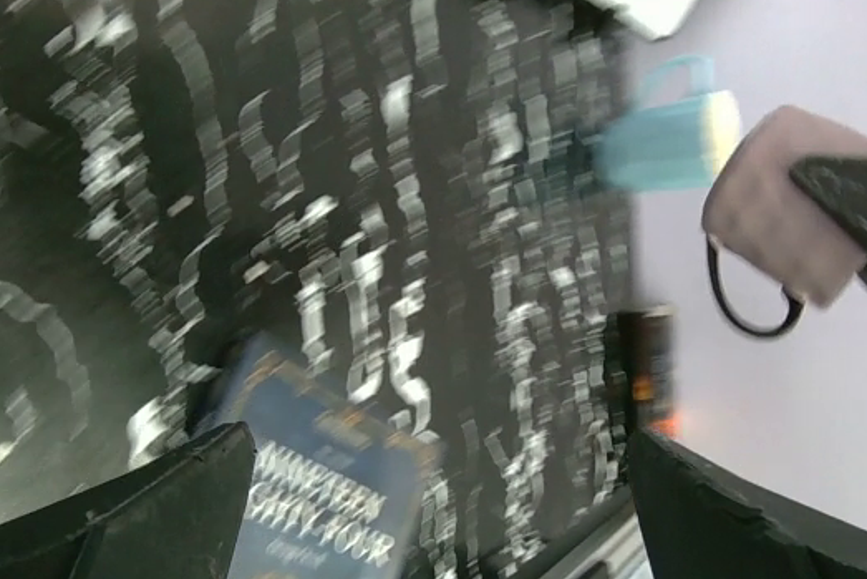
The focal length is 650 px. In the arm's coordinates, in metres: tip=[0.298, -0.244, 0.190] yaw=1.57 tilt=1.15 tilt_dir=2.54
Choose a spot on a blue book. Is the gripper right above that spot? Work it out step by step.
Blue book: at (307, 571)
Going straight down, the gripper lands at: (90, 391)
Gap right in the image ~ 0.099 m
Gap up in the image ~ -0.095 m
Image right, in the arm's axes = (cos(yaw), sin(yaw)) = (cos(1.57), sin(1.57)) = (0.001, 1.000)
Image up, in the arm's axes = (-sin(yaw), cos(yaw)) = (-1.000, 0.001)
Move = gap right * image right + gap up * image up = 0.099 * (0.001, 1.000) + (-0.095) * (-1.000, 0.001) = (0.095, 0.099) m
Goal = tip + move = (0.298, -0.244) + (0.095, 0.099) = (0.393, -0.145) m
Distance to move = sqrt(0.095**2 + 0.099**2) = 0.137 m
Lined up (within 0.02 m)? 0.137 >= 0.02, so no
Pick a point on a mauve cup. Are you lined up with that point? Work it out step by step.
Mauve cup: at (779, 198)
Going straight down, the gripper lands at: (90, 391)
Gap right in the image ~ 0.258 m
Gap up in the image ~ 0.102 m
Image right, in the arm's axes = (cos(yaw), sin(yaw)) = (cos(1.57), sin(1.57)) = (0.001, 1.000)
Image up, in the arm's axes = (-sin(yaw), cos(yaw)) = (-1.000, 0.001)
Move = gap right * image right + gap up * image up = 0.258 * (0.001, 1.000) + 0.102 * (-1.000, 0.001) = (-0.102, 0.258) m
Goal = tip + move = (0.298, -0.244) + (-0.102, 0.258) = (0.196, 0.014) m
Distance to move = sqrt((-0.102)**2 + 0.258**2) = 0.277 m
Lined up (within 0.02 m)? 0.277 >= 0.02, so no
